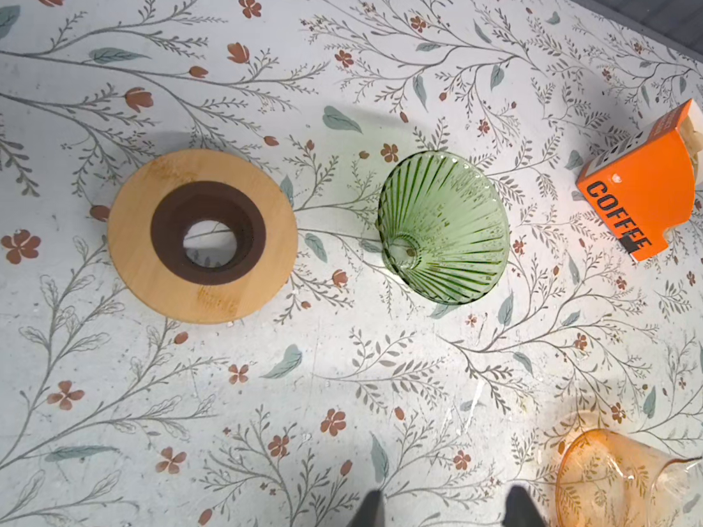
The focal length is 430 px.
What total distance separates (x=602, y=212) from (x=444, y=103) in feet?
0.660

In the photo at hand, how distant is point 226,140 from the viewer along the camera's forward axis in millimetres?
324

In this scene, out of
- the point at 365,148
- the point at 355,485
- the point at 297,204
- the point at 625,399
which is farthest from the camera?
the point at 625,399

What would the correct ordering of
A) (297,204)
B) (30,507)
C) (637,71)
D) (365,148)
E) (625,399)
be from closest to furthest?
1. (30,507)
2. (297,204)
3. (365,148)
4. (625,399)
5. (637,71)

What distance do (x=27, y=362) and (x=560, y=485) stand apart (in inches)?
14.54

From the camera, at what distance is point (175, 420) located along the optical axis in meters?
0.278

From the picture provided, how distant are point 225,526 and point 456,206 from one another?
0.772 feet

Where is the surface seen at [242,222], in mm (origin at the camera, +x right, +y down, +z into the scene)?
(-64, -24, 295)

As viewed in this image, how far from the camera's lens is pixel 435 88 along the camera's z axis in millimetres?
390

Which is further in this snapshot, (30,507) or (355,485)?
(355,485)

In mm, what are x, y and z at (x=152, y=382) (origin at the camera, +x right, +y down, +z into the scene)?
(-110, 64, 279)

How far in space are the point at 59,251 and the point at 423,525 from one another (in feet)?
0.911

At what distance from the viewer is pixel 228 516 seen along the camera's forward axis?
0.274m

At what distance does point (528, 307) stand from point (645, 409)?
17.0cm

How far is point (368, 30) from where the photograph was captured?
0.381m

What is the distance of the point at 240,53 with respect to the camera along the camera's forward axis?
34.1 cm

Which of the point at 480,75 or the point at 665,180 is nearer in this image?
the point at 665,180

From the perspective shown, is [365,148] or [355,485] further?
[365,148]

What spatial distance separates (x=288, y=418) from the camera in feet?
0.964

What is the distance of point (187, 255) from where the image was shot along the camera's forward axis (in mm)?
292

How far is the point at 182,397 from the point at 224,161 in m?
0.136

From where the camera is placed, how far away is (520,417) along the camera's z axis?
341mm

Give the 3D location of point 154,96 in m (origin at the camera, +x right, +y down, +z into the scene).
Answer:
(-0.123, -0.102, 0.317)
